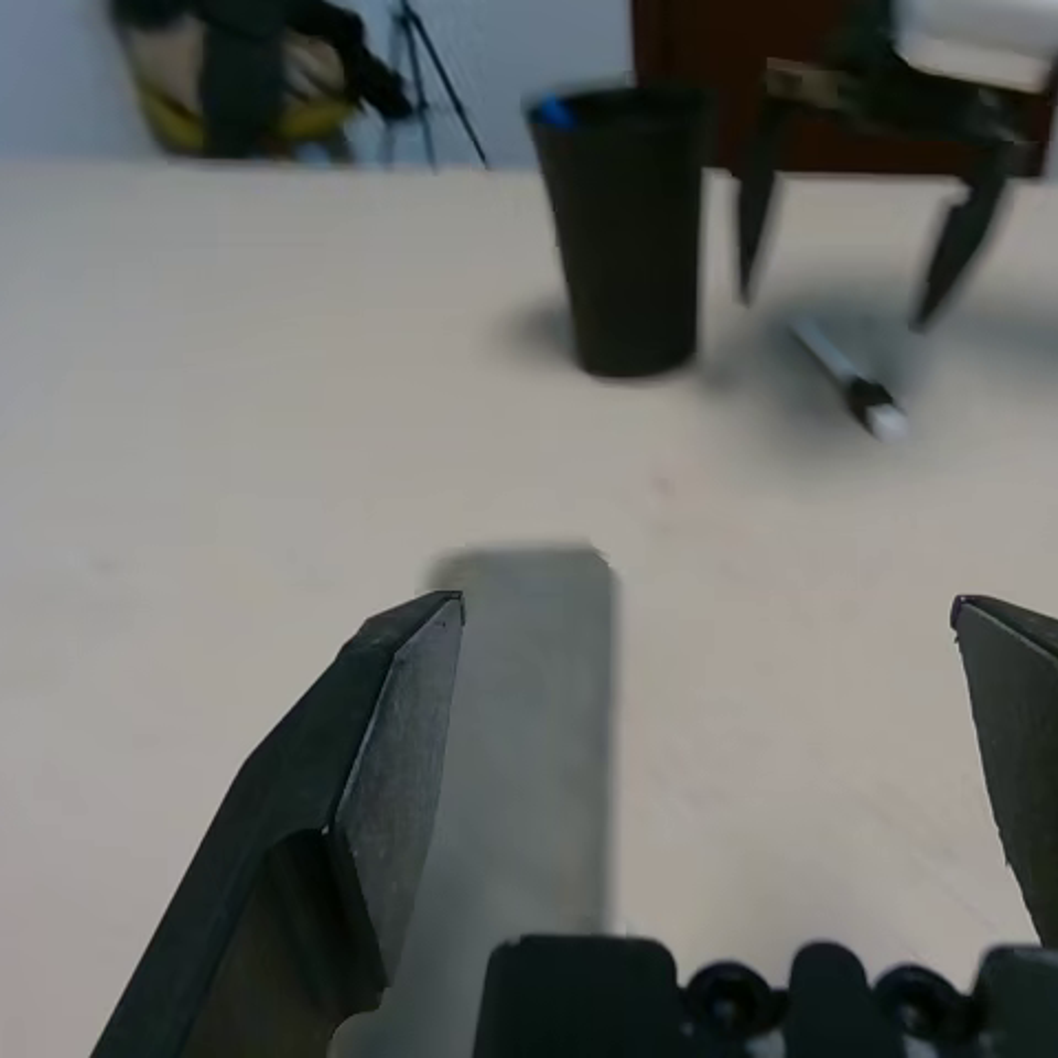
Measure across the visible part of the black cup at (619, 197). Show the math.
Real size ≈ 12.8 cm
Opposite edges: (619, 89), (619, 375)
Size in the image = 375 − 89 = 286 px
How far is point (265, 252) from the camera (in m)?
0.597
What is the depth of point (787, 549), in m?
0.298
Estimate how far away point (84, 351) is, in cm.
48.3
